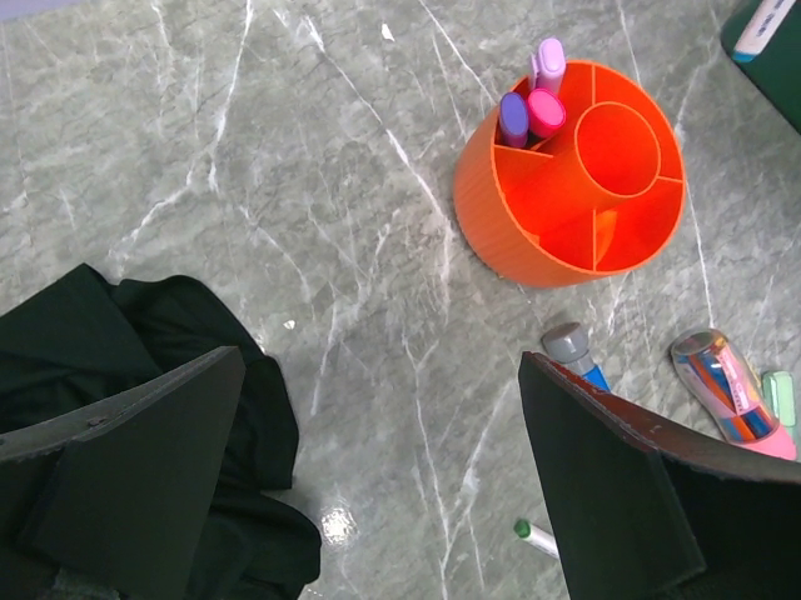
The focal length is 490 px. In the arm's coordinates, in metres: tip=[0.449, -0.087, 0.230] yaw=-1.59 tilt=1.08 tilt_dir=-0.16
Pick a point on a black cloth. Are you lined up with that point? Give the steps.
Black cloth: at (90, 338)
Going straight down, the gripper lands at: (318, 377)
Error right in the image ≈ -0.138 m
Error up in the image ≈ 0.019 m
Image right, in the arm's axes = (cos(yaw), sin(yaw)) = (cos(-1.59), sin(-1.59)) = (-0.019, -1.000)
Image up, in the arm's axes = (-sin(yaw), cos(yaw)) = (1.000, -0.019)
Move = error right · image right + error up · image up = -0.138 · (-0.019, -1.000) + 0.019 · (1.000, -0.019) = (0.022, 0.138) m
Target = tip + move = (0.449, -0.087) + (0.022, 0.138) = (0.471, 0.051) m
Length of the move = √(0.022² + 0.138²) = 0.140 m
Lined up (within 0.02 m)? 0.140 ≥ 0.02, so no
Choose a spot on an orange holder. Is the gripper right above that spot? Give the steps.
Orange holder: at (573, 209)
Going straight down, the gripper lands at: (318, 377)
Error right in the image ≈ 0.154 m
Error up in the image ≈ 0.110 m
Image right, in the arm's axes = (cos(yaw), sin(yaw)) = (cos(-1.59), sin(-1.59)) = (-0.019, -1.000)
Image up, in the arm's axes = (-sin(yaw), cos(yaw)) = (1.000, -0.019)
Move = error right · image right + error up · image up = 0.154 · (-0.019, -1.000) + 0.110 · (1.000, -0.019) = (0.107, -0.156) m
Target = tip + move = (0.449, -0.087) + (0.107, -0.156) = (0.556, -0.243) m
Length of the move = √(0.107² + (-0.156)²) = 0.189 m
Lined up (within 0.02 m)? 0.189 ≥ 0.02, so no
